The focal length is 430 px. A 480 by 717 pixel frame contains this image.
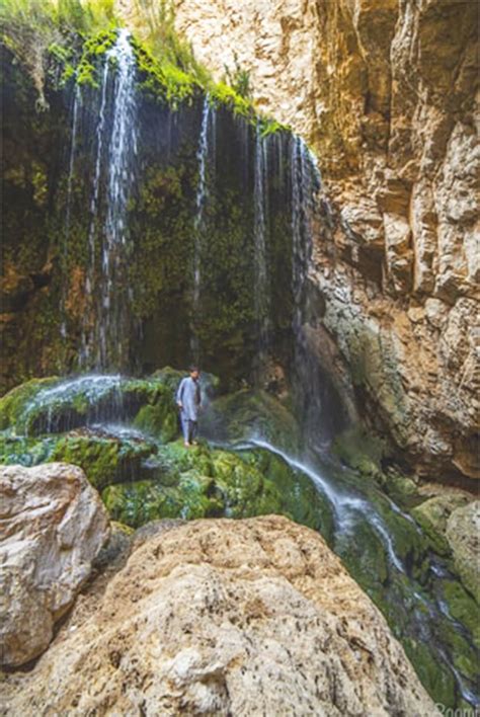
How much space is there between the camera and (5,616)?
2146mm

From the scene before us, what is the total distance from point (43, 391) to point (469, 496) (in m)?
7.43

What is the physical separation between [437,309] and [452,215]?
1521 millimetres

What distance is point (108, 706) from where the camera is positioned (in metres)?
1.51

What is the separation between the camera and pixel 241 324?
10000 mm

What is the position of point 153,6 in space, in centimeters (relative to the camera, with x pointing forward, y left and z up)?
(1084, 219, 889)

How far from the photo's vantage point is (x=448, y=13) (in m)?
4.89

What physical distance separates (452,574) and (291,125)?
34.9 ft

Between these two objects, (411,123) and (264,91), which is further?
(264,91)

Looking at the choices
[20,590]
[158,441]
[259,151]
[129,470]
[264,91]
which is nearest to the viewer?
[20,590]

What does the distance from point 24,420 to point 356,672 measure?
5.27m

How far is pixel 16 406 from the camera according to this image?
622cm

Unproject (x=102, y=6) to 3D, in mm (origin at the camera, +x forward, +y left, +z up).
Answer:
(8656, 2769, 7101)

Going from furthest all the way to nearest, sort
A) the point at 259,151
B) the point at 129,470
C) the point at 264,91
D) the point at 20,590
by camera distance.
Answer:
the point at 264,91
the point at 259,151
the point at 129,470
the point at 20,590

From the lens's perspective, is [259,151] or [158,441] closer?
[158,441]

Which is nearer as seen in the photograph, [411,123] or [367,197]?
[411,123]

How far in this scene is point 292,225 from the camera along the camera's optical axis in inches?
392

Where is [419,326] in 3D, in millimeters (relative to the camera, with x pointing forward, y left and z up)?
(7691, -3223, 572)

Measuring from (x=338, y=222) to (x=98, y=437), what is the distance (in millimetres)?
6764

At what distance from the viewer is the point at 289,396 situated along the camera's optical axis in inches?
404

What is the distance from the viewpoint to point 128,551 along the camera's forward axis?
309cm

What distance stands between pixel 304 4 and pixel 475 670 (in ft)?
47.9

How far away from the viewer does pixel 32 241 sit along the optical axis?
809 cm
